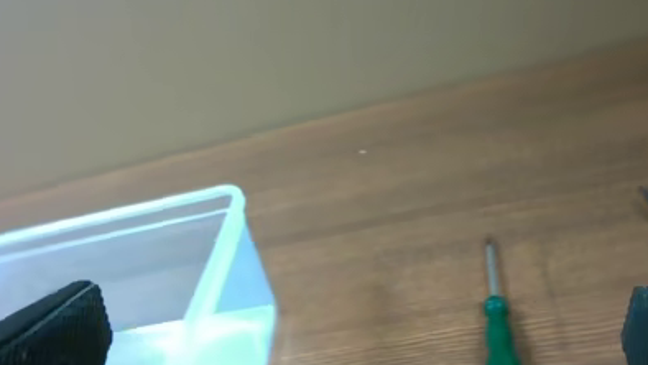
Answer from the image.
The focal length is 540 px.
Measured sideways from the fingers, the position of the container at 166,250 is 0.135 m to the left.
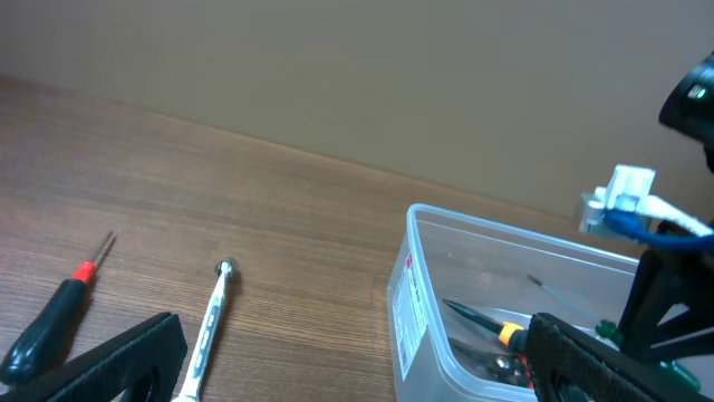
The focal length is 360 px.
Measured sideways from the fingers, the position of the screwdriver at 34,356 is 0.192 m to the left.
